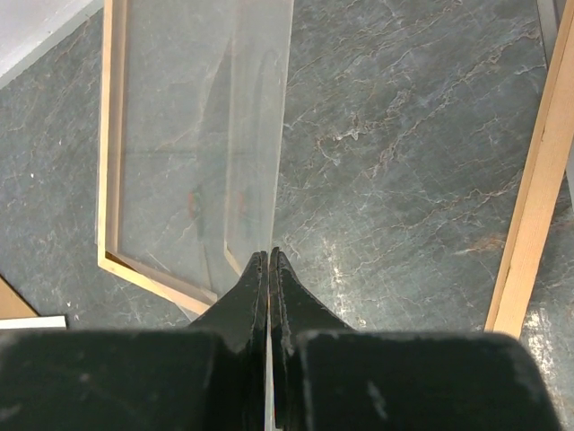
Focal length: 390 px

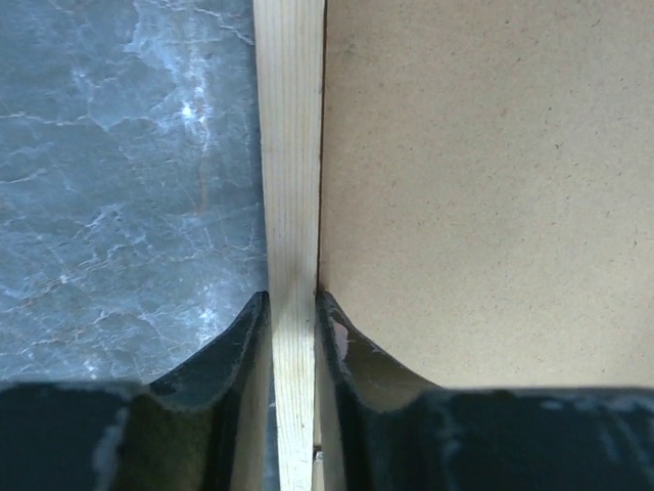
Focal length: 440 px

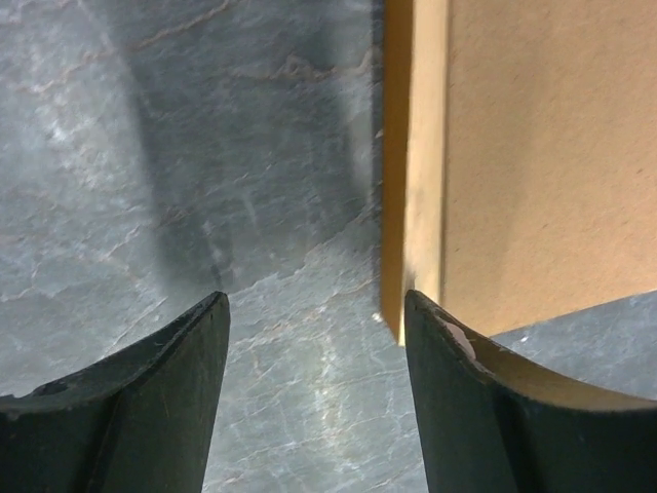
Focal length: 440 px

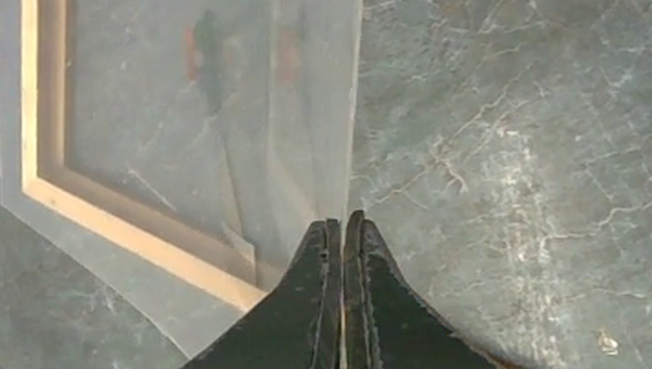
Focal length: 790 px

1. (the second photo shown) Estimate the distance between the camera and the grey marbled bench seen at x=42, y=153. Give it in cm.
12.8 cm.
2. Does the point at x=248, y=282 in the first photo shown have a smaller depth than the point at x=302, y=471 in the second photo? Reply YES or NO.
YES.
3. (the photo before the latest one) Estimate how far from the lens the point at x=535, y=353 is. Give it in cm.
21.7 cm.
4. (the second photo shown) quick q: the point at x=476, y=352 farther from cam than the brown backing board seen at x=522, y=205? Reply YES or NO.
YES.
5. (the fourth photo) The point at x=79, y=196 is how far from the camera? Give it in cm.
46.3 cm.
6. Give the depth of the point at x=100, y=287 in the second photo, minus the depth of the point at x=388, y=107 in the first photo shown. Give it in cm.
-12.8 cm.
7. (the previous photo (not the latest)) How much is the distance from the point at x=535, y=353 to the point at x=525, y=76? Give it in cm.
14.5 cm.
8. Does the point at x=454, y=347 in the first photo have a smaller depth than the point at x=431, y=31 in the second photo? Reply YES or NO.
YES.
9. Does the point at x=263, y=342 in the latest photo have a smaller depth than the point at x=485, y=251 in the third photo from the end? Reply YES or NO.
YES.
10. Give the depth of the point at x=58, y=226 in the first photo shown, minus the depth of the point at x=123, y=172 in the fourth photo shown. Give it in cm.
11.4 cm.
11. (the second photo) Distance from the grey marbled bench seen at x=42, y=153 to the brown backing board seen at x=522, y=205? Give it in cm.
15.1 cm.
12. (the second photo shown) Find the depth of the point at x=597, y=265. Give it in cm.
15.9 cm.
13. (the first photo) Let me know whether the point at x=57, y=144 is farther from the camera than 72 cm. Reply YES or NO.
NO.
